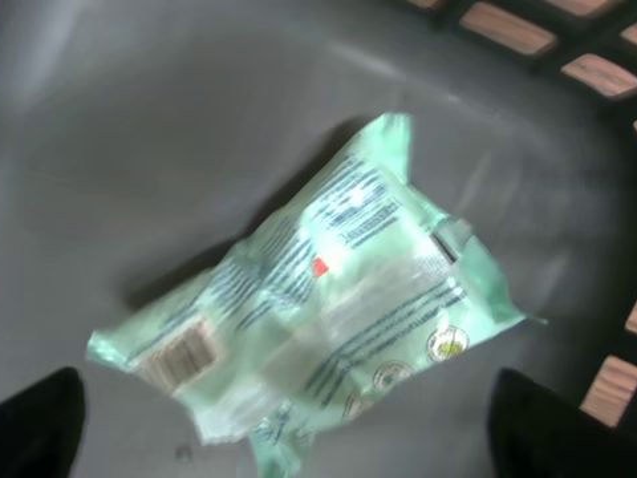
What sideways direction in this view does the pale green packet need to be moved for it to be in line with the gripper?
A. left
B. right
A. left
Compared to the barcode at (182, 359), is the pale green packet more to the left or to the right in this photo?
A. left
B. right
B. right
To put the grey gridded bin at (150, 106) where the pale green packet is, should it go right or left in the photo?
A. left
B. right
B. right
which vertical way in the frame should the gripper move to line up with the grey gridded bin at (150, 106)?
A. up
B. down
A. up
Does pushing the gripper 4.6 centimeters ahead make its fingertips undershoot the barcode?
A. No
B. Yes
A. No
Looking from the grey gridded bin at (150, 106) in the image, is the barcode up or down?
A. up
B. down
B. down
